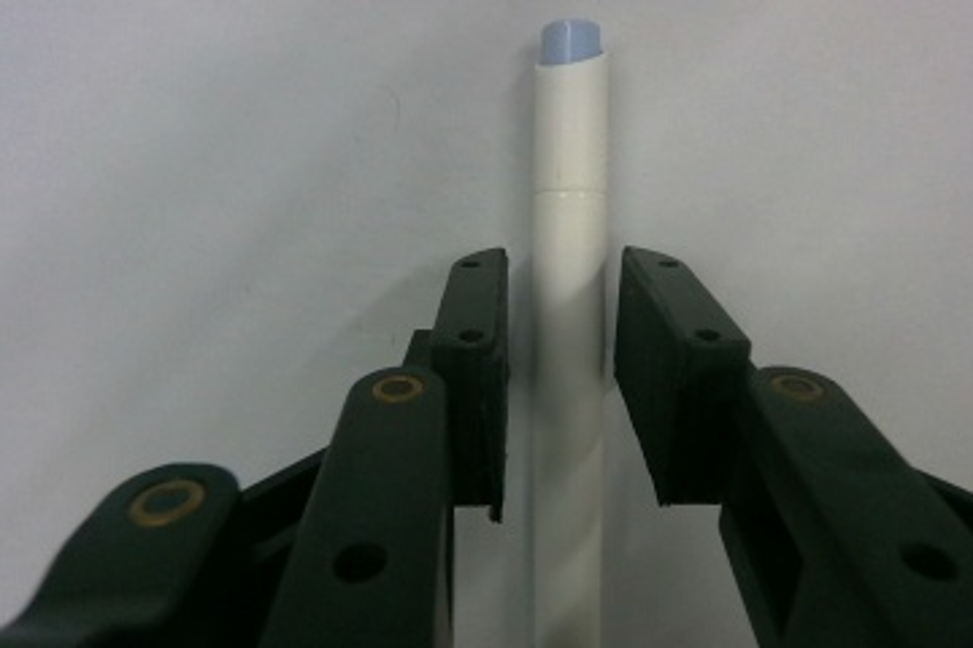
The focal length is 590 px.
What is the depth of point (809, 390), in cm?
6.8
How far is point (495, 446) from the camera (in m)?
0.074
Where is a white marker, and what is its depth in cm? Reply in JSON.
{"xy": [568, 171], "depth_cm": 9.0}
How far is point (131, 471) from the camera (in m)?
0.113
